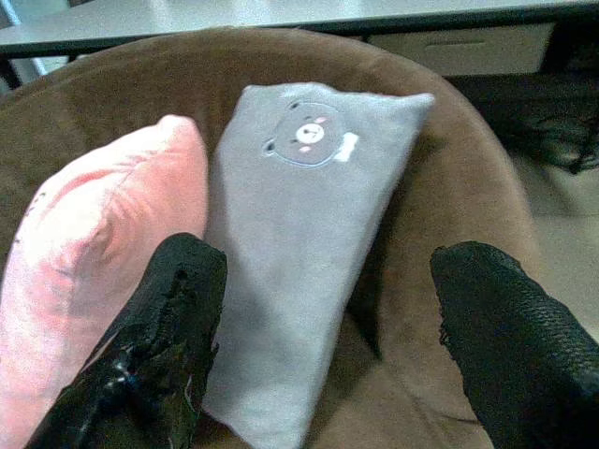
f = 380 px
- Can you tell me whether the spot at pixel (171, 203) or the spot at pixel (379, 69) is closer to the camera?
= spot at pixel (171, 203)
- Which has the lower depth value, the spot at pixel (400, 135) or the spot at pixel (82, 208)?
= spot at pixel (82, 208)
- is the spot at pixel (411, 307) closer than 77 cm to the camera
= Yes.
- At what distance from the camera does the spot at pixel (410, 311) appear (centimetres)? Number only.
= 42.9
